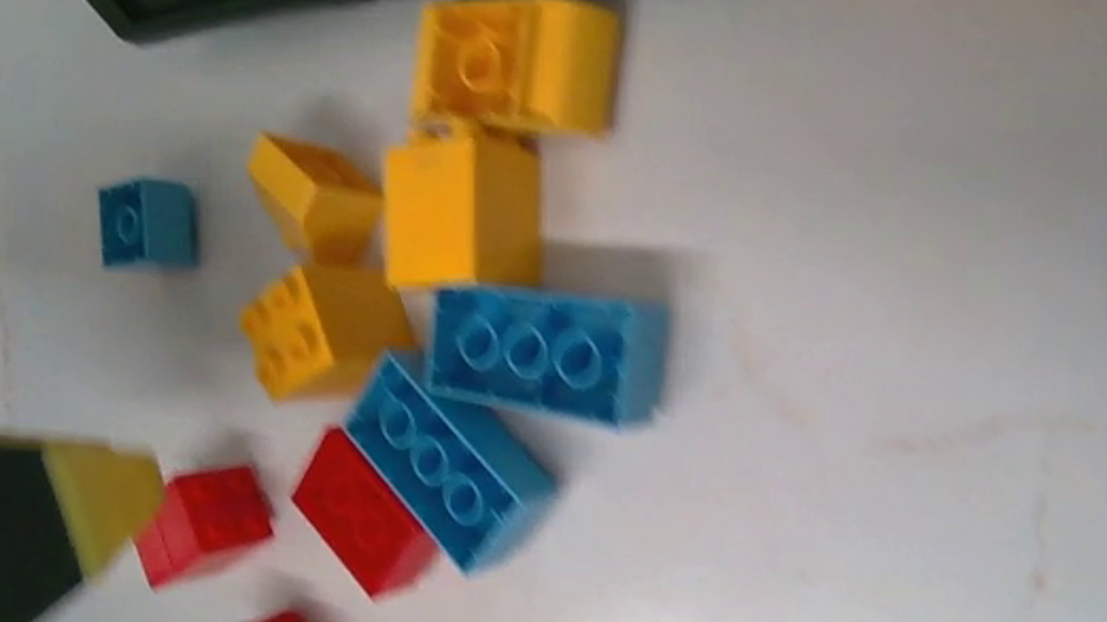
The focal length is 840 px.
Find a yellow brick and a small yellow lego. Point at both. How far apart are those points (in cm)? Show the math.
Yellow brick: pixel (462, 192), depth ~ 21.7 cm
Small yellow lego: pixel (519, 62), depth ~ 21.5 cm
Difference in the image plane ~ 3.6 cm
Depth difference = 21.7 - 21.5 = 0.2 cm
Straight-line distance = sqrt(difference in the image plane**2 + depth difference**2) = sqrt(3.6**2 + 0.2**2) = 3.6 cm
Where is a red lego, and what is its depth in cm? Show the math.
Location: (349, 504)
Edge pixels: (312, 461), (411, 580)
Span in the image = sqrt((411 - 312)**2 + (580 - 461)**2) = 155 px
Physical span ~ 5.0 cm
Distance = focal length * physical span / span in the image = 840 * 5.0 / 155 = 27.1 cm
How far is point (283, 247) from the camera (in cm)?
30.2
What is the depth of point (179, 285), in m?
0.34
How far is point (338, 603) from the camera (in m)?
0.30
